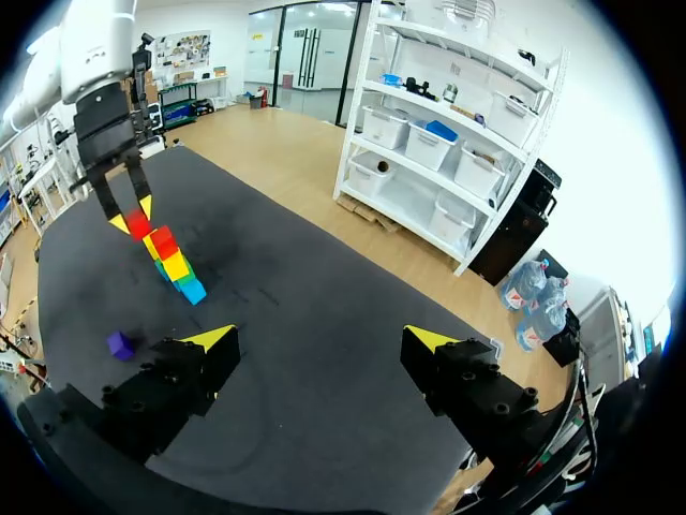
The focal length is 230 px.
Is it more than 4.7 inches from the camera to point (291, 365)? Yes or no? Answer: yes
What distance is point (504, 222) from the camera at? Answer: 44.0 inches
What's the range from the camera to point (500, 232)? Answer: 45.9 inches
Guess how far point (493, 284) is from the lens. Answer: 53.6 inches
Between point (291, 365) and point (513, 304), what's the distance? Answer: 66.2 inches
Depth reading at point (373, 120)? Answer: 48.0 inches
